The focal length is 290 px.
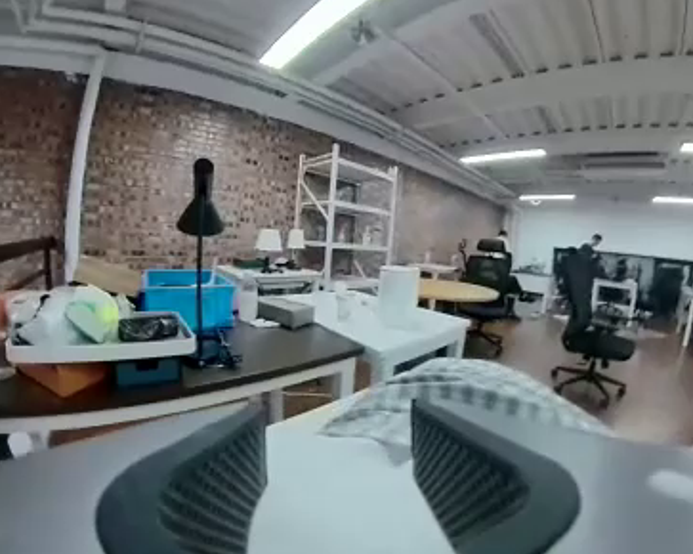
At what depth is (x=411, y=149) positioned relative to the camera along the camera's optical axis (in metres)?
4.14

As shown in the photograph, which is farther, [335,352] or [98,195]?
[98,195]

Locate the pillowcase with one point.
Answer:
(476, 386)

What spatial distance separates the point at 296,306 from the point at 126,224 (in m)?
2.07

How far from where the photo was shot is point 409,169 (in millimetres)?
4368

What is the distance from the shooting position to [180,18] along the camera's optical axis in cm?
176.2

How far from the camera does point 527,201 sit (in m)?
5.55

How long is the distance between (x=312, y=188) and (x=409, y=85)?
1681 millimetres

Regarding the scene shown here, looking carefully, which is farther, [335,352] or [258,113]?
[258,113]

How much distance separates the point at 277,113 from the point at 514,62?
252.8 centimetres

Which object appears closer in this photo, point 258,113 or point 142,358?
point 142,358

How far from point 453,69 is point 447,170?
2.50 meters

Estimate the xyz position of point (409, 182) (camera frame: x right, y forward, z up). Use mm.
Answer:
(1004, 4392, 1497)

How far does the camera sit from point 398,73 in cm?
273.0

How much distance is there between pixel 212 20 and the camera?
185.4 centimetres

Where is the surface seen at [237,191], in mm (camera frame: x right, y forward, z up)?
(-1094, 2721, 851)

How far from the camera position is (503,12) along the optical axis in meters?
1.59

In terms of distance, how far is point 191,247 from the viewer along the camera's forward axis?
2.50 m
